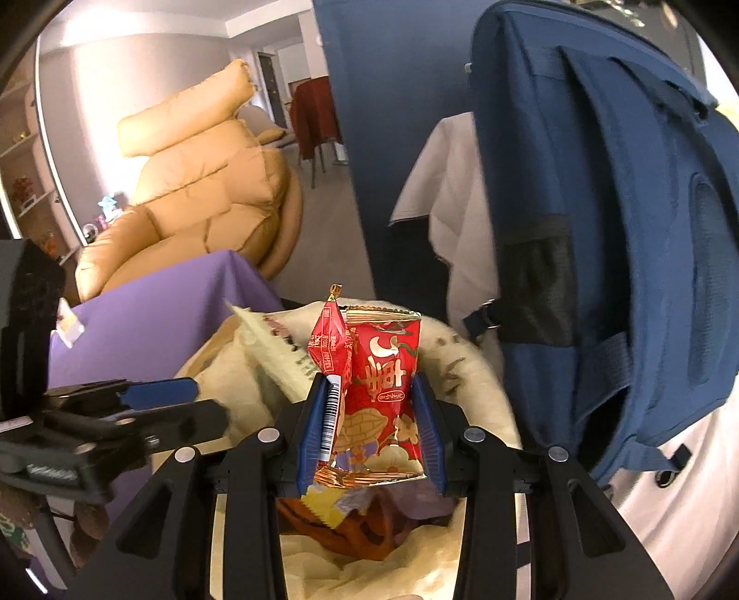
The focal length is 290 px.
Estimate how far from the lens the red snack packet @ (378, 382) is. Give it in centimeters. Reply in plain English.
Looking through the camera, the red snack packet @ (378, 382) is about 11.9 centimeters away.
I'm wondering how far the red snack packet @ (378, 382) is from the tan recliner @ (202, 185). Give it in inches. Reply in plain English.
Straight-line distance, the tan recliner @ (202, 185) to the red snack packet @ (378, 382): 42.3 inches.
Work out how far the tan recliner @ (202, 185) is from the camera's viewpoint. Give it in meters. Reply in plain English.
The distance between the lens and the tan recliner @ (202, 185) is 0.847 meters.
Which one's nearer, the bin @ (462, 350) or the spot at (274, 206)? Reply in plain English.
Checking the bin @ (462, 350) against the spot at (274, 206), the one with less depth is the bin @ (462, 350).
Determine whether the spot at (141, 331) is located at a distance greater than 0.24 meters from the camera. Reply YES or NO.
YES.
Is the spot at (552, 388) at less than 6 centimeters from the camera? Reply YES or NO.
NO.
